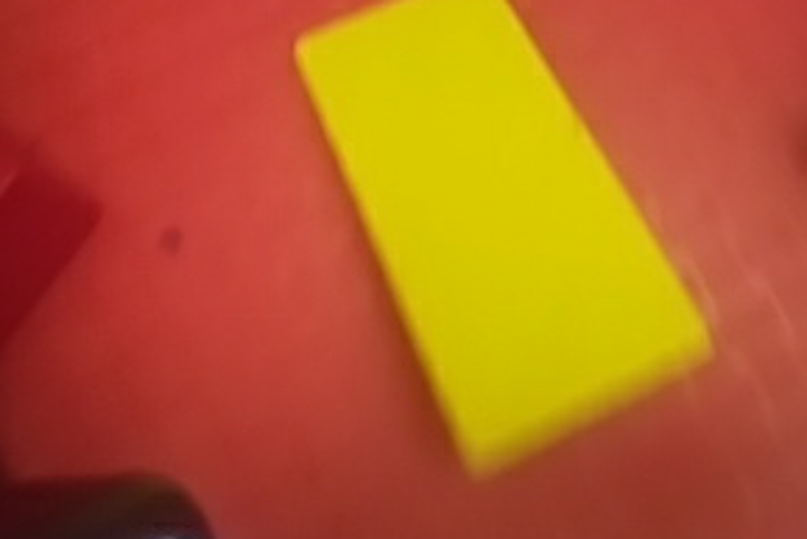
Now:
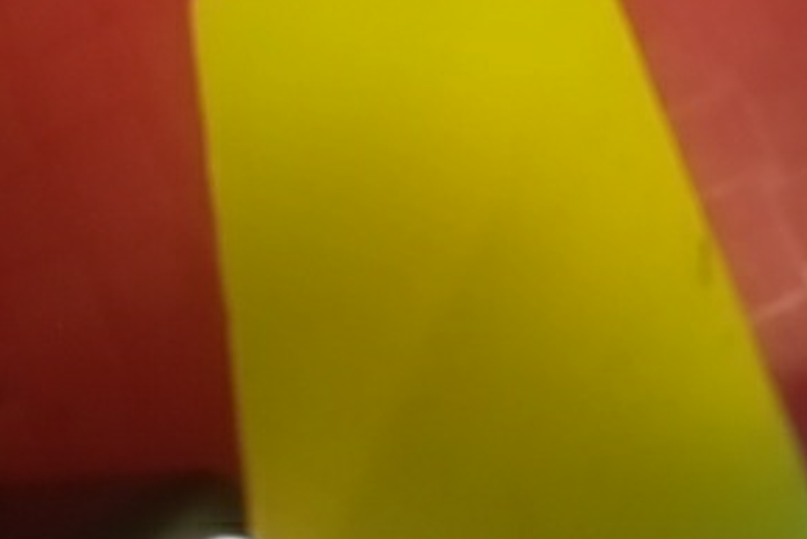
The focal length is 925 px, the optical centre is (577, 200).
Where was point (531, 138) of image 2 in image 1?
[468, 84]
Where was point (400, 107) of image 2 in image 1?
[401, 74]
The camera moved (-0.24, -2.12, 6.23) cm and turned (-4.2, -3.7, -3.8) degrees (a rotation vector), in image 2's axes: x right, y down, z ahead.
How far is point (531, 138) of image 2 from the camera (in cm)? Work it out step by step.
In image 1: (468, 84)
Lens distortion: small
Corrected for the turn = (468, 84) rotated by (4.2, 3.7, 3.8) degrees = (537, 10)
Parallax in y = 10 − 138 = -128 px
Pixels from centre = 10 − 200 = -190 px
Depth = (focal length × move down − pixels from centre × move ahead) / parallax = (925 × (-2.12) − (-190) × 6.23) / (-128) = (-1961 − (-1183.7)) / (-128) = -777.3 / (-128) = 6.1 cm
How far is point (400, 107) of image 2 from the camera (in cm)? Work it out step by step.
In image 1: (401, 74)
Lens distortion: small
Corrected for the turn = (401, 74) rotated by (4.2, 3.7, 3.8) degrees = (471, -4)
Parallax in y = -4 − 107 = -111 px
Pixels from centre = -4 − 200 = -204 px
Depth = (focal length × move down − pixels from centre × move ahead) / parallax = (925 × (-2.12) − (-204) × 6.23) / (-111) = (-1961 − (-1270.92)) / (-111) = -690.08 / (-111) = 6.2 cm
